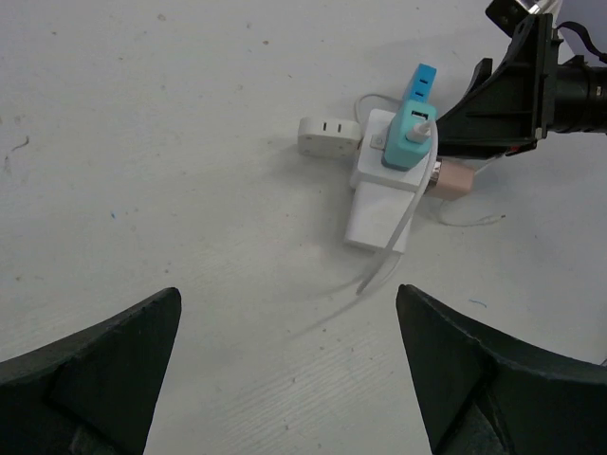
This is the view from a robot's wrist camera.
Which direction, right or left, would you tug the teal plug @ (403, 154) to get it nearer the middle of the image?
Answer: Left.
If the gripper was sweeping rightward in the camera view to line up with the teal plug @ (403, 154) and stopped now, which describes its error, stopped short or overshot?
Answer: Stopped short.
